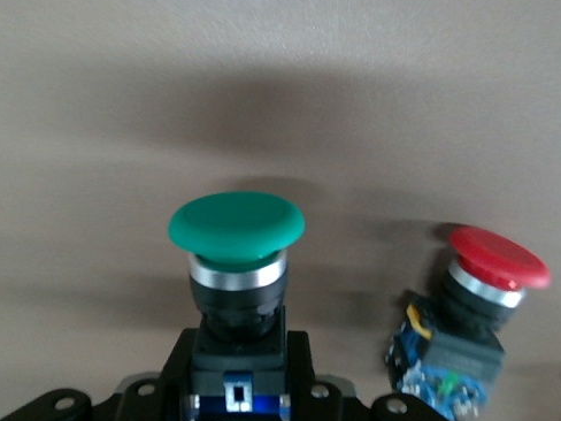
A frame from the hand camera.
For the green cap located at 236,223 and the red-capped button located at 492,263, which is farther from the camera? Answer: That's the red-capped button.
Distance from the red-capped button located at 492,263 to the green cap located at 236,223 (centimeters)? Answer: It comes to 10.3cm.
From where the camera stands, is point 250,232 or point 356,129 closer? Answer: Point 250,232 is closer to the camera.
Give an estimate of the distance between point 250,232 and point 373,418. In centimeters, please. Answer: Just about 5.7cm.
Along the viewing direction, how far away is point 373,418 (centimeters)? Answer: About 11.1cm.
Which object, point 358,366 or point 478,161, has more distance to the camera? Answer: Point 358,366 is farther.
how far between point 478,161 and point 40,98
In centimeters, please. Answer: Best guess: 18.1cm.
